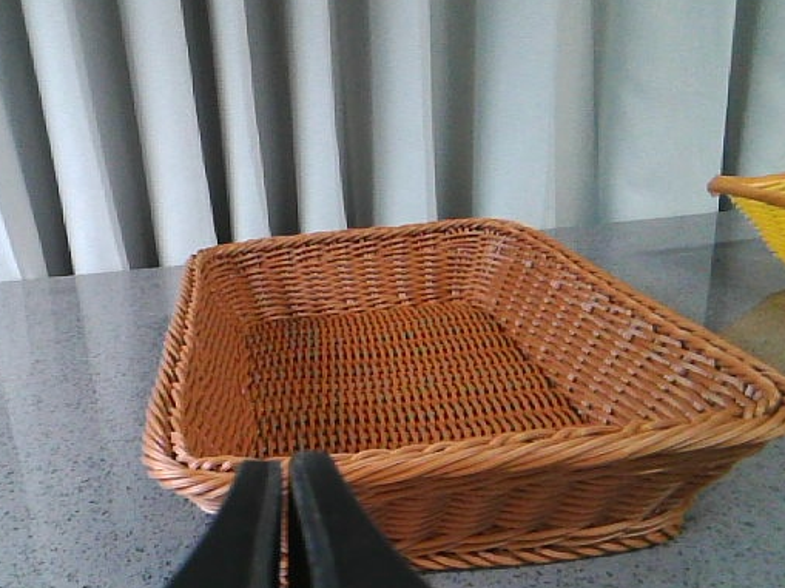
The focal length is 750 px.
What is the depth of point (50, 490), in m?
0.38
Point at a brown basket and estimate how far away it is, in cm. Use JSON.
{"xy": [515, 411], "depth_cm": 39.4}
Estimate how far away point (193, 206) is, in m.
0.75
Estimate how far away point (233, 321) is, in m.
0.52
